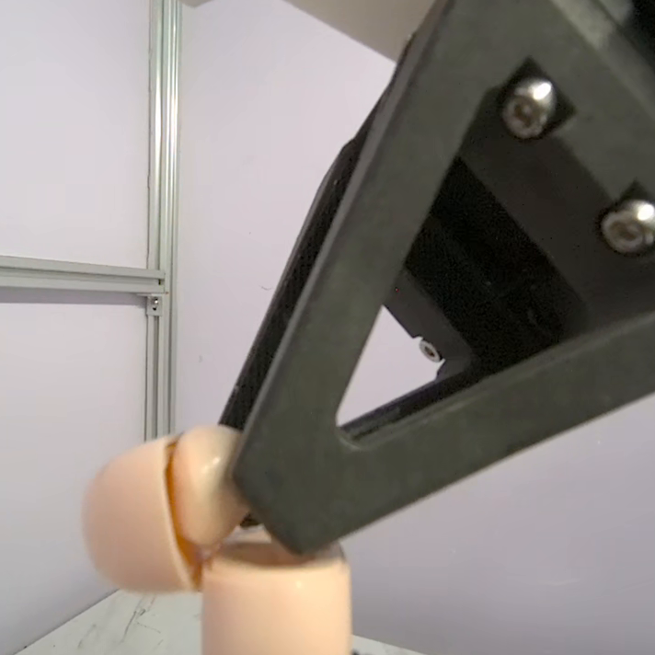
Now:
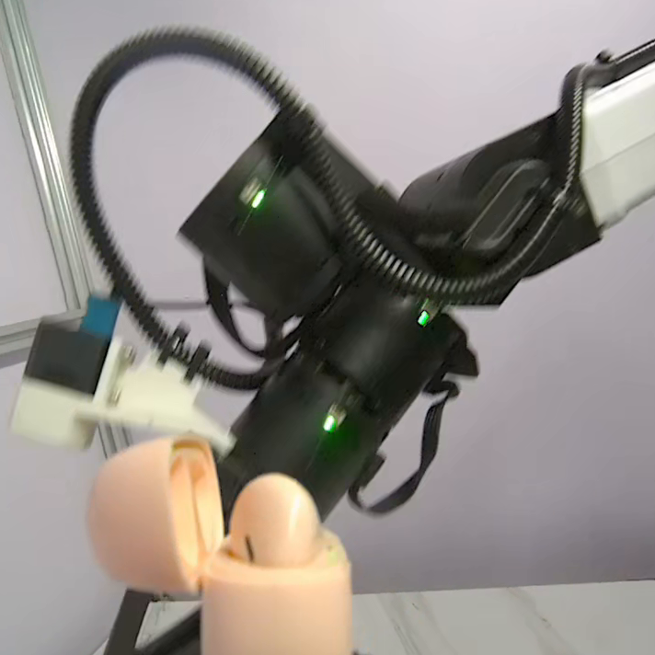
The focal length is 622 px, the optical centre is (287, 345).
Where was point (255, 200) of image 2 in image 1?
moved
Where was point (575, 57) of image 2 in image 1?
out of view
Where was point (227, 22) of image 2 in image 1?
hidden
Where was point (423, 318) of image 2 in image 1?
moved
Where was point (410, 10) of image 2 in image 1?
hidden
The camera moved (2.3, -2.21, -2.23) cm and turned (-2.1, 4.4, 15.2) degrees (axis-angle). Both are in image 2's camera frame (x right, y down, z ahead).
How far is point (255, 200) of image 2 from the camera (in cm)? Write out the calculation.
Match in image 1: it moved, so can't triangulate
Depth ≈ 24.9 cm
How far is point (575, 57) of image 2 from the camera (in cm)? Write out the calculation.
Match in image 1: out of view, so can't triangulate
Depth ≈ 66.0 cm
